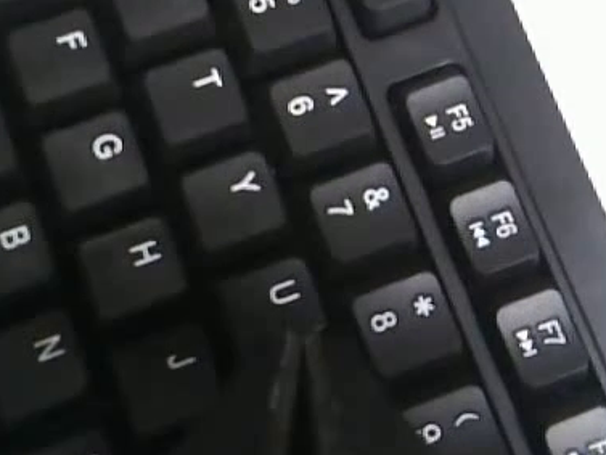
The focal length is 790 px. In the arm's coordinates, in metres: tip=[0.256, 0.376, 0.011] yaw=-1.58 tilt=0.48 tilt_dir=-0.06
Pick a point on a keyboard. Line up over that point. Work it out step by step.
Keyboard: at (100, 147)
Where the gripper would land: (299, 428)
Gap right in the image: about -0.033 m
Gap up in the image: about 0.044 m
Image right, in the arm's axes = (cos(yaw), sin(yaw)) = (cos(-1.58), sin(-1.58)) = (-0.009, -1.000)
Image up, in the arm's axes = (-sin(yaw), cos(yaw)) = (1.000, -0.009)
Move = gap right * image right + gap up * image up = -0.033 * (-0.009, -1.000) + 0.044 * (1.000, -0.009) = (0.044, 0.033) m
New position = tip + move = (0.256, 0.376) + (0.044, 0.033) = (0.300, 0.409) m
Distance to move = sqrt(0.044^2 + 0.033^2) = 0.055 m
Lined up before the move (within 0.02 m)? 0.055 >= 0.02, so no
